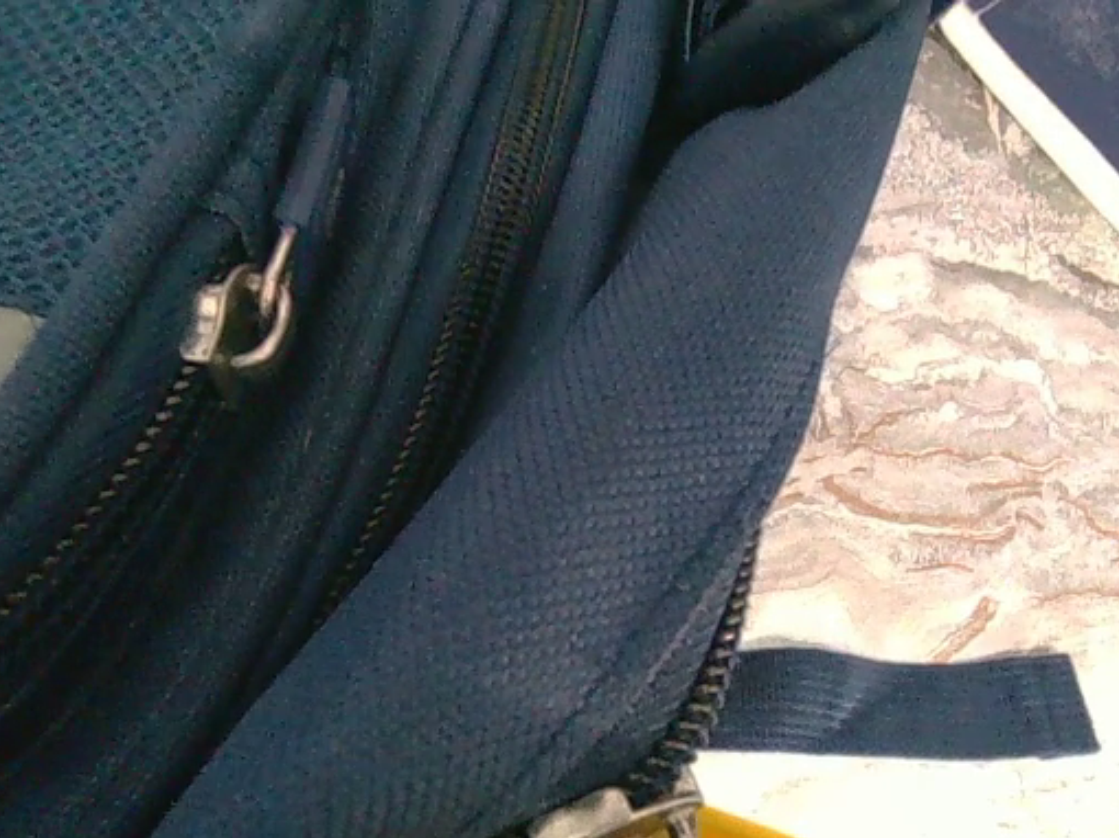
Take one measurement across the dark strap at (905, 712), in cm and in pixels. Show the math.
Physical span ~ 2.0 cm
Edge pixels: (904, 755), (907, 665)
Apparent span = sqrt((907 - 904)**2 + (755 - 665)**2) = 90 px
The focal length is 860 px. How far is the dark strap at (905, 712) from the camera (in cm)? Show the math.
Depth = focal length * physical span / apparent span = 860 * 2.0 / 90 = 19.1 cm
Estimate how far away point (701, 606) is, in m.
0.080
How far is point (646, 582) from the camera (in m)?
0.077
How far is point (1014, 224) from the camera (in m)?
0.239
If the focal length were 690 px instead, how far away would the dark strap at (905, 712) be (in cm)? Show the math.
Depth = focal length * physical span / apparent span = 690 * 2.0 / 90 = 15.3 cm
